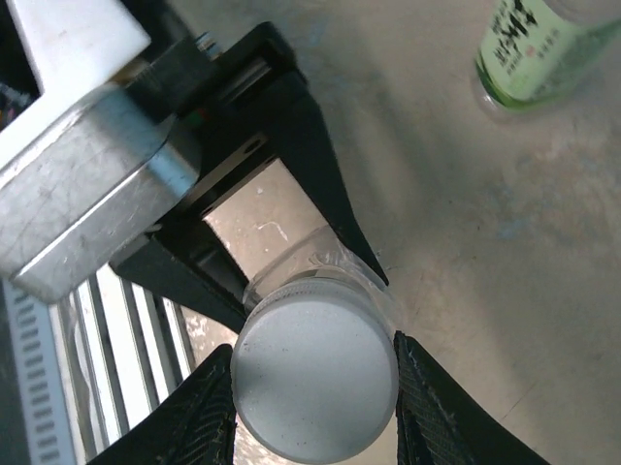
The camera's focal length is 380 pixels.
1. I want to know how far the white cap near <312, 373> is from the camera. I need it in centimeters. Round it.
Roughly 8 centimeters
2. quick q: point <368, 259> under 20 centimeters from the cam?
Yes
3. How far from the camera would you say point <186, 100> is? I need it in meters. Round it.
Roughly 0.08 meters
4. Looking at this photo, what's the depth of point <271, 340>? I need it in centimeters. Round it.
Roughly 8 centimeters
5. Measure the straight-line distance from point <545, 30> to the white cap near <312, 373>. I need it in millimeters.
Roughly 201 millimeters
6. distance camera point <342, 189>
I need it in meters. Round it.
Roughly 0.14 meters
